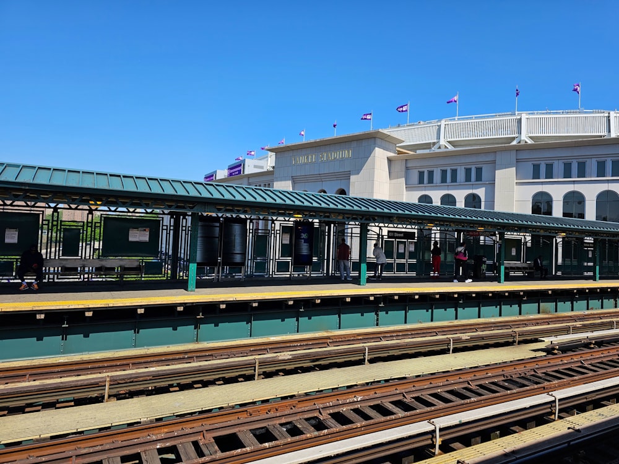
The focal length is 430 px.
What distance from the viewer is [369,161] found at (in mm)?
41406

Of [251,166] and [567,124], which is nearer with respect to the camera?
[567,124]

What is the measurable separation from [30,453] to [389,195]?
40.9 metres

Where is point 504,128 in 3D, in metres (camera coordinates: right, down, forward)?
(21.46, -11.39, 46.84)

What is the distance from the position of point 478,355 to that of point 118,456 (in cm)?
949

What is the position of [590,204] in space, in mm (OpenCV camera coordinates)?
(24197, -2374, 36750)

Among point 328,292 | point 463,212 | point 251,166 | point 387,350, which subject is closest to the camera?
point 387,350

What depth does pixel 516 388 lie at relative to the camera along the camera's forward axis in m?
8.88

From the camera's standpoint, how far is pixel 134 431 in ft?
20.7

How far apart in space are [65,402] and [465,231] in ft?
58.8

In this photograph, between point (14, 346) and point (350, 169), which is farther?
point (350, 169)

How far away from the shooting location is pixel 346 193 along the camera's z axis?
141 feet

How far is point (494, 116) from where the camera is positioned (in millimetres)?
49312

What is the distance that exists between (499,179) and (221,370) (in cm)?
3708

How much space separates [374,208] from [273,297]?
5801 mm

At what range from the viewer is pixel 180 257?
1761 centimetres

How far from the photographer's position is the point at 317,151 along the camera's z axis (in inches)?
1775

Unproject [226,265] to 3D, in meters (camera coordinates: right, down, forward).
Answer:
(-3.05, 1.24, 15.73)

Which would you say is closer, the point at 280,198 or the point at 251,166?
the point at 280,198

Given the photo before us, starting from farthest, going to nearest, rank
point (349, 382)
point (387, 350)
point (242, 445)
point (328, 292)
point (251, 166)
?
point (251, 166)
point (328, 292)
point (387, 350)
point (349, 382)
point (242, 445)

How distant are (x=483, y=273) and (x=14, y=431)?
21859 mm

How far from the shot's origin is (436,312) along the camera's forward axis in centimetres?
1691

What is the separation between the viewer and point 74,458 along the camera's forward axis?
17.5ft
